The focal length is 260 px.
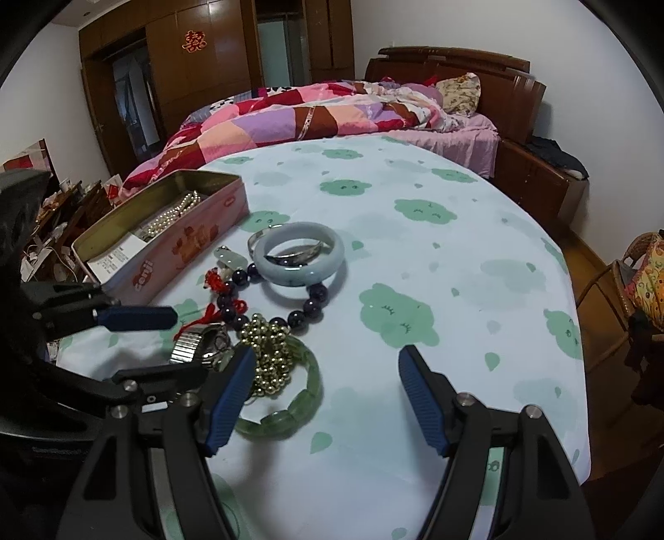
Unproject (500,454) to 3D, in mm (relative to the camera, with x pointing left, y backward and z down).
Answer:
(-97, -91, 95)

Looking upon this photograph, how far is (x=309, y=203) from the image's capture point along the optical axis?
11.43 inches

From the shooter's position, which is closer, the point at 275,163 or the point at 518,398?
the point at 518,398

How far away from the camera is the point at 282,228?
0.726 ft

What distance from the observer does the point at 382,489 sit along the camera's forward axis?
93 mm

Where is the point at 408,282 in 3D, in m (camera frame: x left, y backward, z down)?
(-0.067, -0.194, -0.001)

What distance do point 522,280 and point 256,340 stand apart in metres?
0.22

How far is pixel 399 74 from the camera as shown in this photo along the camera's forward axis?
67.23 inches

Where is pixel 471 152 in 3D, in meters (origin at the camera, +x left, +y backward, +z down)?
(-0.810, -1.089, -0.721)

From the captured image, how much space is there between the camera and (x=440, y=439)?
63mm

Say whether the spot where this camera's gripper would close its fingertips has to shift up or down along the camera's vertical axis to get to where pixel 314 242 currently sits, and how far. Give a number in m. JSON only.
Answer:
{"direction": "up", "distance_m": 0.076}

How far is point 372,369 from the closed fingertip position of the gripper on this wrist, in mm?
36

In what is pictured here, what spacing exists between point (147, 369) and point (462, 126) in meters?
1.64

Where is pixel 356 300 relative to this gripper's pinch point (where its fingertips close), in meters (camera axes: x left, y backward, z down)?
(-0.023, -0.059, -0.024)

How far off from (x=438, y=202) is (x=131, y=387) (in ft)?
1.06

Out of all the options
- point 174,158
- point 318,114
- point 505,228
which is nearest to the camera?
point 505,228

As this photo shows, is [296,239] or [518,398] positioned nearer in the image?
[518,398]

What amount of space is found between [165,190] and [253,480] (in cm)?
37.5

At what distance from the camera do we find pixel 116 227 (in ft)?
0.82

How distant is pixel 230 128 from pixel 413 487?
1101 millimetres

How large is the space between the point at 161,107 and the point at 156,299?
3419 millimetres

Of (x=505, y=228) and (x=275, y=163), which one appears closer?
(x=505, y=228)

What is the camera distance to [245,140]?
83.0 centimetres

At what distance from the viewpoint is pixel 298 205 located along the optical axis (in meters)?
0.29

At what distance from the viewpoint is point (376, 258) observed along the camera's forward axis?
217 millimetres

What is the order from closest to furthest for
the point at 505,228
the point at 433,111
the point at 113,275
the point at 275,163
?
the point at 113,275 → the point at 505,228 → the point at 275,163 → the point at 433,111

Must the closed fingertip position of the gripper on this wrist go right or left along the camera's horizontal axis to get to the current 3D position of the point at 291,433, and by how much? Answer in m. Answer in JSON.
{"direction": "left", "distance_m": 0.019}
